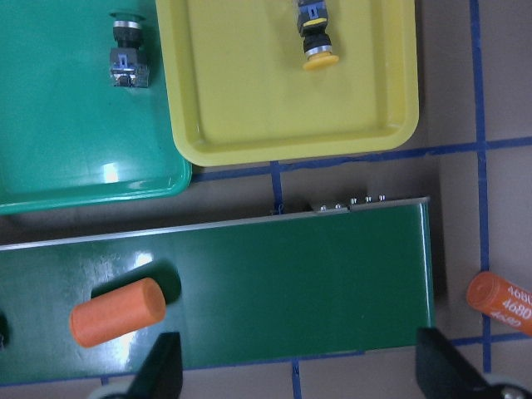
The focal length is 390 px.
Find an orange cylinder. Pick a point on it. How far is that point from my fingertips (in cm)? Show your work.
Where the fingertips would meet: pixel (296, 338), depth ≈ 16.0 cm
Orange cylinder: pixel (134, 307), depth ≈ 38.2 cm
Ahead = object depth - fingertip depth = 38.2 - 16.0 = 22.2 cm
Right of the fingertips ≈ -14.4 cm
Down from the fingertips ≈ 4.9 cm
Distance = √(ahead² + right² + down²) = √(22.2² + (-14.4)² + 4.9²) = 26.9 cm
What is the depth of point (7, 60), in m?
0.436
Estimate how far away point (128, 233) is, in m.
0.396
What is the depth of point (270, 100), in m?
0.437
